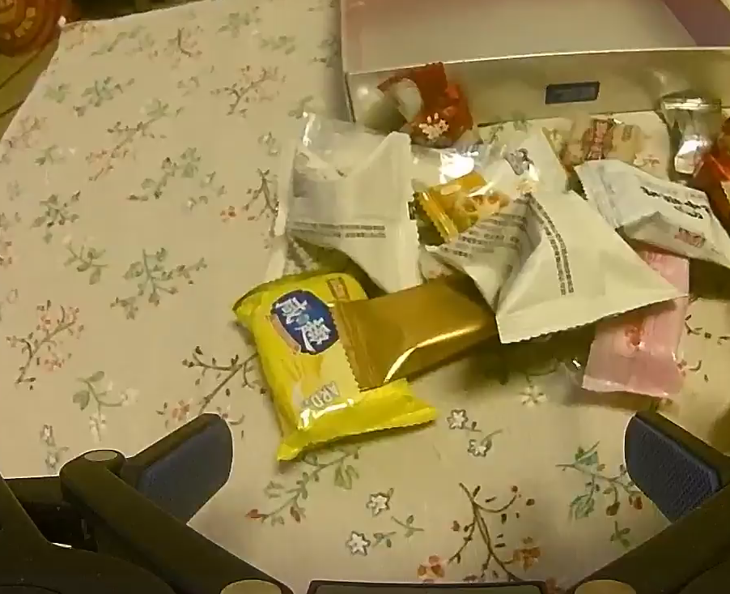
> Estimate how far from the lens the spot at [53, 237] is. Use cm.
34.9 cm
> How far off is the yellow biscuit pack at [333, 370] from whoever took this picture? Use cm.
23.9 cm
> Which is further into the scene, the spot at [665, 22] or the spot at [472, 234]?
The spot at [665, 22]
> If you stretched a string from the spot at [665, 22] straight to the yellow biscuit pack at [333, 370], how long would it be? Use cm.
36.1 cm
> How far does the camera sit from the spot at [224, 500]? Use cm.
24.0 cm
> What's the distance from my viewpoint to the spot at [48, 163]? Use cm.
39.4 cm
> Compute the norm of the vector from the spot at [224, 500] to the spot at [467, 541]. Use cm.
10.1 cm
